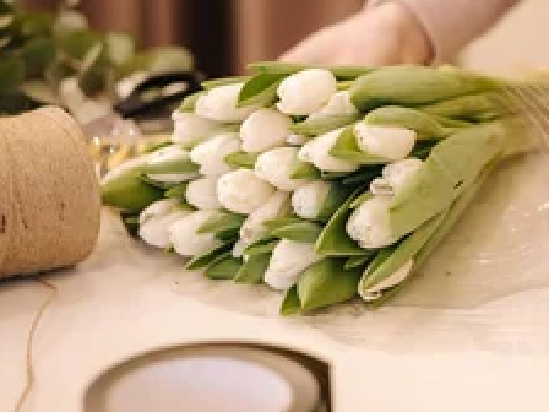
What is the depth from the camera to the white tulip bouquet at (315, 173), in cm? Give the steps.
Opposite edges: (102, 178), (484, 183)
Physical size across the view ≈ 25.2 cm
Size in the image = √((484 - 102)² + (183 - 178)²) = 382 px
Focal length ≈ 1340 px
Depth = focal length · physical size / size in the image = 1340 · 25.2 / 382 = 88.4 cm
